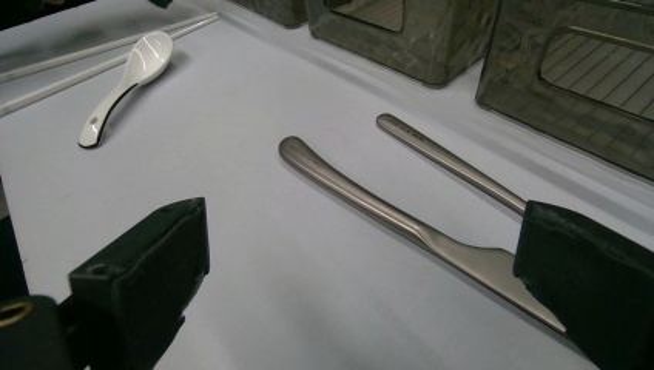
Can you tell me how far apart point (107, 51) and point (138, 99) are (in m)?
0.12

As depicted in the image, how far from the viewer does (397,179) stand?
18.9 centimetres

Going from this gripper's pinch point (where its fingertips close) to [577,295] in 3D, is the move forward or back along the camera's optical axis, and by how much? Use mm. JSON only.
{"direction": "back", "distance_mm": 43}

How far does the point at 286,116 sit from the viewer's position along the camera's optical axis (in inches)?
9.48

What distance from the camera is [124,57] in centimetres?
33.4

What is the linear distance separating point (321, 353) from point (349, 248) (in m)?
0.05

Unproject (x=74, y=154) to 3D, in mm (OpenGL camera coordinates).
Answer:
(-184, 22, -243)

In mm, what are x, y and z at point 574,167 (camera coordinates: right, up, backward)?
(134, 10, -180)

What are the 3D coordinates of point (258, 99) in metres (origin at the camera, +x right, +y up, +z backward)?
(-0.053, 0.066, -0.259)

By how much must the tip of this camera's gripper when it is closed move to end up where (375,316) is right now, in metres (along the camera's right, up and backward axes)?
(0.012, -0.050, -0.030)

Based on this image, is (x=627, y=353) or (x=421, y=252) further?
(x=421, y=252)

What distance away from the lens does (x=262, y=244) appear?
173 mm

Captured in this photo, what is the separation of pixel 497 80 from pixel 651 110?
3.49 inches

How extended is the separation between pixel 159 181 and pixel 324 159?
10.7cm

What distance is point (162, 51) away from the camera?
29.7cm

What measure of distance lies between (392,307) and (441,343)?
0.02 metres

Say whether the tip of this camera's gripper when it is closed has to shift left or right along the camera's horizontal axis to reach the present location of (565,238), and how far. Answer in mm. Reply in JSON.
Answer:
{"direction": "right", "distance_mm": 42}

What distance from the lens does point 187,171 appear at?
0.709 ft

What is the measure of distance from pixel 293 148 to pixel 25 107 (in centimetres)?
26.8

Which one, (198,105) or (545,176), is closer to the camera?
(545,176)

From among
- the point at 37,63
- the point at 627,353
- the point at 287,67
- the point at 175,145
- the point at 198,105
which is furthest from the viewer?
the point at 37,63

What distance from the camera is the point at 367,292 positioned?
0.15 metres

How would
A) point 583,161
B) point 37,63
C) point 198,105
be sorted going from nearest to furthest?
point 583,161
point 198,105
point 37,63

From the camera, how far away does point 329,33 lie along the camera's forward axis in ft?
0.96

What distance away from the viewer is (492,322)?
5.27 inches

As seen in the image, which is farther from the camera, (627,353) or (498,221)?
(498,221)

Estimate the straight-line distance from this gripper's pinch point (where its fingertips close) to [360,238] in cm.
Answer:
6.0
